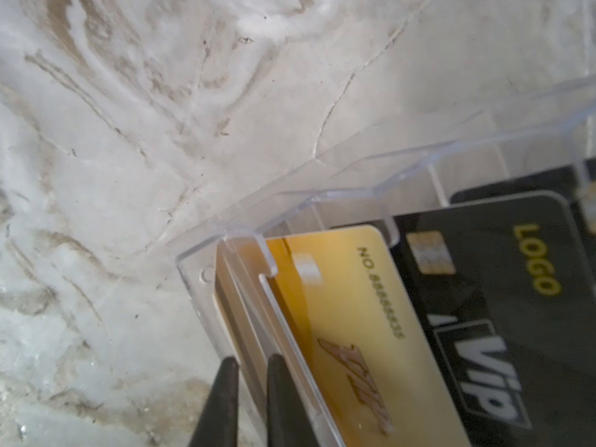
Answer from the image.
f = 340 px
Q1. To move the view from the black Vip card @ (492, 267) over to the gold credit card @ (340, 292), should the camera pan left or right?
A1. Left

Q2. Which edge should a side-to-side scan start from, right or left, if the black Vip card @ (492, 267) is meant to come ahead of the gold credit card @ (340, 292)?
A2. Right

